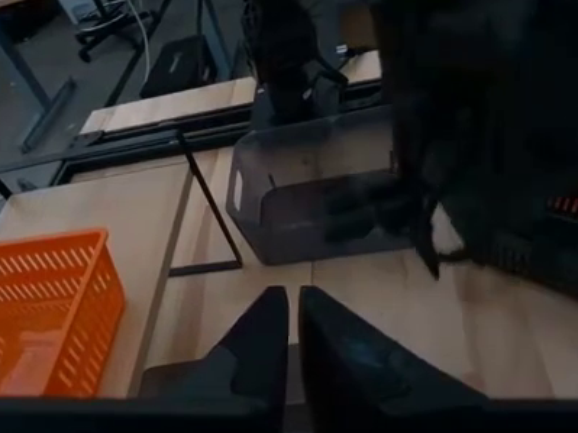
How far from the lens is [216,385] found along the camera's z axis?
60 millimetres

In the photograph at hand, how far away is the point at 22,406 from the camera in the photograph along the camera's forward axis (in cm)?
3.2

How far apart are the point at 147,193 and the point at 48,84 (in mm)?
3543

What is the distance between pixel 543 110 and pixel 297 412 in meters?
0.29

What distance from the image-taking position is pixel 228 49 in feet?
8.49

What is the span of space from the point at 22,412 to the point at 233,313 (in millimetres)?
451

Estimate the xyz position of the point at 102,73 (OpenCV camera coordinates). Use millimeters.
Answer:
(-1344, -1030, 3304)

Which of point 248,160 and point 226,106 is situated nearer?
point 248,160

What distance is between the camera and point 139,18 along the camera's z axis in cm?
330.8

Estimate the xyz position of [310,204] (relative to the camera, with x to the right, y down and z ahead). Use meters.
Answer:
(0.024, -0.013, 0.556)

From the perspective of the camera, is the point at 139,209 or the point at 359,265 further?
the point at 359,265

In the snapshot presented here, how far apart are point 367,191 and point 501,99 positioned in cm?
10.8

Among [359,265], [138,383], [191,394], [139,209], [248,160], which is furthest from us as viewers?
[248,160]

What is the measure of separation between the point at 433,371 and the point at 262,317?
0.101ft

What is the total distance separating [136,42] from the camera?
11.172 feet

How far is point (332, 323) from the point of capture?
0.275 ft

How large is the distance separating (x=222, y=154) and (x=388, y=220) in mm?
406

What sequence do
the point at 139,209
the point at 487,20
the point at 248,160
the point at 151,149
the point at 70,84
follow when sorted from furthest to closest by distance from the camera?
the point at 70,84 > the point at 151,149 > the point at 248,160 > the point at 139,209 > the point at 487,20

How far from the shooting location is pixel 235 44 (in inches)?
107.69

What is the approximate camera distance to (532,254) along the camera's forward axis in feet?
1.36

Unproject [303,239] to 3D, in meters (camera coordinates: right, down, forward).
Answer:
(0.014, 0.024, 0.479)

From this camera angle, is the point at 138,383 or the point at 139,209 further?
the point at 139,209

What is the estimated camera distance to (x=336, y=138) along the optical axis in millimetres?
560
